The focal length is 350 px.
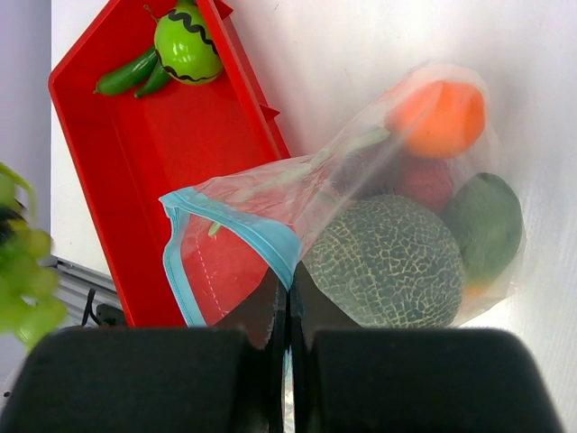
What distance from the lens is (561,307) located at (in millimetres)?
303

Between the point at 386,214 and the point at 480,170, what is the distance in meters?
0.153

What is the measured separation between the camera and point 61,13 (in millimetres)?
596

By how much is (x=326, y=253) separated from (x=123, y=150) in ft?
1.486

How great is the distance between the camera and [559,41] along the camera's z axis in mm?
289

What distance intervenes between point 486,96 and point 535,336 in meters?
0.220

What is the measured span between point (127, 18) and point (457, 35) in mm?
390

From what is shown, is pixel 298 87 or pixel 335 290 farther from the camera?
pixel 298 87

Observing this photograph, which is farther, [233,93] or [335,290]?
[233,93]

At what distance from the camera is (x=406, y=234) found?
21.6 centimetres

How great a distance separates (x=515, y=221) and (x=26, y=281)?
361 millimetres

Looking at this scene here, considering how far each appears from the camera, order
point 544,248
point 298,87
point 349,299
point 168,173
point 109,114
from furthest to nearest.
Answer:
point 109,114, point 168,173, point 298,87, point 544,248, point 349,299

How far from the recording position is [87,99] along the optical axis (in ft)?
1.734

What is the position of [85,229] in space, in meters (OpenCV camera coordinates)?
(-0.362, 0.016, 0.613)

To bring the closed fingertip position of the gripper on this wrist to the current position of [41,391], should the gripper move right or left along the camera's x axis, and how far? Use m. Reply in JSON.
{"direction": "left", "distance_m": 0.020}

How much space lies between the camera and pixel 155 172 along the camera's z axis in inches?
20.37

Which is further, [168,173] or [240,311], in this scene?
[168,173]

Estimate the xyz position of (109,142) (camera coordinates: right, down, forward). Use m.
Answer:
(-0.277, -0.119, 0.531)

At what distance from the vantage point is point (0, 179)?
0.175 m

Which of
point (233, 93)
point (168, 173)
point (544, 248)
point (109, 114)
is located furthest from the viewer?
point (109, 114)

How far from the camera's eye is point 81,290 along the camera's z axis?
638mm

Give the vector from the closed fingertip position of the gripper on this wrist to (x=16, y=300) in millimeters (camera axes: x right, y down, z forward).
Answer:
(-139, 22, 30)

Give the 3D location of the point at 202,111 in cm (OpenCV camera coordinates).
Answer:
(-11.9, -14.5, 46.7)

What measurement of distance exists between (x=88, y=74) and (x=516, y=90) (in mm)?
541

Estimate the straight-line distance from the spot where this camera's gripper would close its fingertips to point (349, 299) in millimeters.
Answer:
72

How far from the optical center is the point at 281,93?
1.354 feet

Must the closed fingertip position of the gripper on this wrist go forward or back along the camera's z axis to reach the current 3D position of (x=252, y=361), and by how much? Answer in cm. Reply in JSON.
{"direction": "back", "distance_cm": 10.5}
